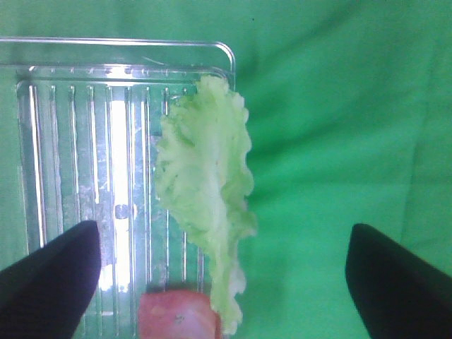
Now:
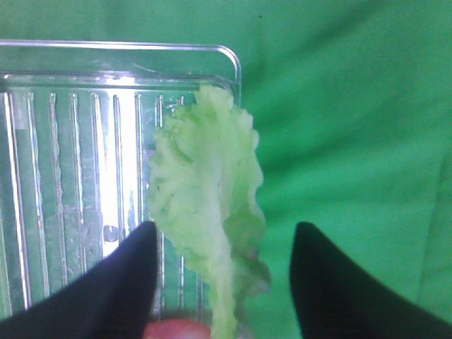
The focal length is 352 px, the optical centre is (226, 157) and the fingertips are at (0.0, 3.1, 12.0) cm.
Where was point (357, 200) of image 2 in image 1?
[339, 181]
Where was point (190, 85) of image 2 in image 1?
[192, 78]
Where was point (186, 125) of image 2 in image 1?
[188, 112]
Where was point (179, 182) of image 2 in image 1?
[183, 164]
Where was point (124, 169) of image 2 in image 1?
[134, 153]
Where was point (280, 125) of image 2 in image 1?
[271, 114]
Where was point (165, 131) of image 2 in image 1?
[170, 118]
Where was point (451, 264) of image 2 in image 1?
[426, 240]
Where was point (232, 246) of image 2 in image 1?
[227, 209]
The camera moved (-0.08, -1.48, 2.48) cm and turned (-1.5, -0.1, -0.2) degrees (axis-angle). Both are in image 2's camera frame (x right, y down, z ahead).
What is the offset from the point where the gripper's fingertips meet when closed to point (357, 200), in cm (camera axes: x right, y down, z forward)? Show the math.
Match in image 1: (339, 181)
Lens distortion: small
With the camera's turn undone = (339, 181) rotated by (1.5, 0.1, 0.2) degrees = (339, 172)
Disparity in y = 172 - 200 = -28 px
Pixels from centre = 172 - 157 = 15 px
Depth = (focal length · move down - pixels from centre · move ahead) / disparity = (352 · (-1.48) - 15 · 2.48) / (-28) = (-520.96 - 37.2) / (-28) = -558.16 / (-28) = 19.9 cm
Right of the camera = (x - centre x) · depth / focal length = (357 - 226) · 19.9 / 352 = 7.4 cm
Down from the camera = (y - centre y) · depth / focal length = (200 - 157) · 19.9 / 352 = 2.4 cm
From the fingertips = (right, down, depth) - fingertips = (7.4, 2.4, 19.9) - (0.0, 3.1, 12.0) = (7.4, -0.7, 7.9) cm
Between the fingers? no
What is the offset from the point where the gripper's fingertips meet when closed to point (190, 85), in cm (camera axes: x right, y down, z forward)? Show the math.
Match in image 1: (192, 78)
Lens distortion: small
With the camera's turn undone = (192, 78) rotated by (1.5, 0.1, 0.2) degrees = (193, 68)
Disparity in y = 68 - 85 = -17 px
Pixels from centre = 68 - 157 = -89 px
Depth = (focal length · move down - pixels from centre · move ahead) / disparity = (352 · (-1.48) - (-89) · 2.48) / (-17) = (-520.96 - (-220.72)) / (-17) = -300.24 / (-17) = 17.7 cm
Right of the camera = (x - centre x) · depth / focal length = (190 - 226) · 17.7 / 352 = -1.8 cm
Down from the camera = (y - centre y) · depth / focal length = (85 - 157) · 17.7 / 352 = -3.6 cm
From the fingertips = (right, down, depth) - fingertips = (-1.8, -3.6, 17.7) - (0.0, 3.1, 12.0) = (-1.8, -6.7, 5.7) cm
Between the fingers? no
